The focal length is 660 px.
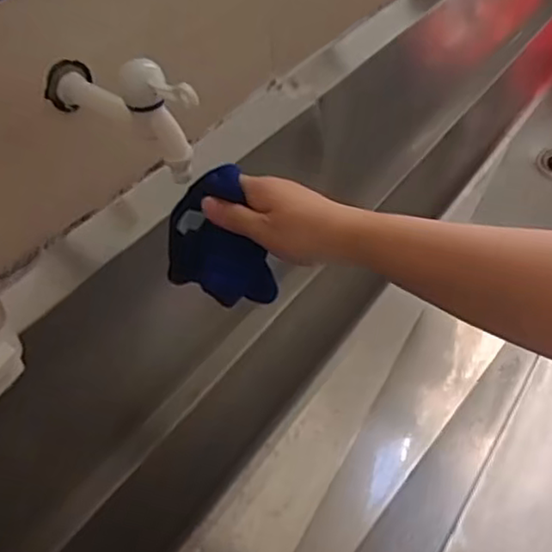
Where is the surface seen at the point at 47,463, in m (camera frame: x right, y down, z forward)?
(-0.235, 0.192, 0.740)

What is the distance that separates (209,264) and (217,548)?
1.398ft

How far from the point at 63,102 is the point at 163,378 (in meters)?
0.366

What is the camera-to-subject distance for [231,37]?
65.9 centimetres

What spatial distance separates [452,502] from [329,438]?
0.627ft

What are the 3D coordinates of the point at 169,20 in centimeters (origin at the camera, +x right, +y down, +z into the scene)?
(-9.8, -24.1, 61.2)

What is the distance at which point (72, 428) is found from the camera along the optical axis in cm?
75.6

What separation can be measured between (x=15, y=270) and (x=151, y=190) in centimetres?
14.6

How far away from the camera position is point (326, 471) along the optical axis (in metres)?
0.923

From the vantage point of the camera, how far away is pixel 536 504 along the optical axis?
637 millimetres

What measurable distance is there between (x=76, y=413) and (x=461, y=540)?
423mm

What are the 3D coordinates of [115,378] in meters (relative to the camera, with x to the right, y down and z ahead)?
(-0.176, 0.112, 0.776)

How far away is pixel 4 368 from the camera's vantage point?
45.3cm

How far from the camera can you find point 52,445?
2.445ft

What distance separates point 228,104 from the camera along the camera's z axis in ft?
2.297

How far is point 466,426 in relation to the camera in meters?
0.897

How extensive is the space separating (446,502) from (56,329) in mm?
519

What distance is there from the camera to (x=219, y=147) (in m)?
0.722
